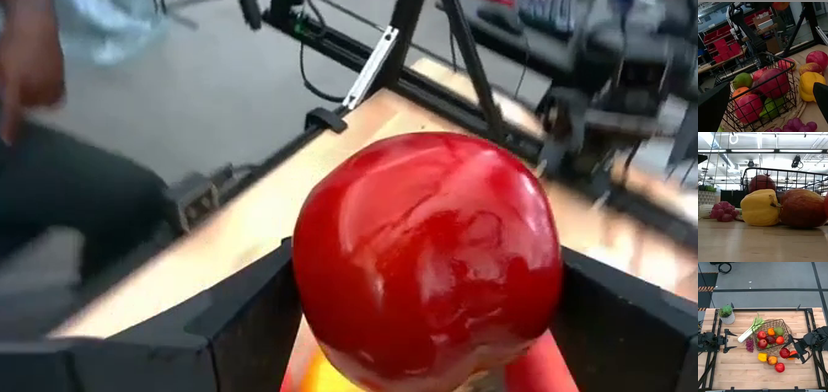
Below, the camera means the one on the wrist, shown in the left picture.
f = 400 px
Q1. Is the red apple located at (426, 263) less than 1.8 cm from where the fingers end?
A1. No.

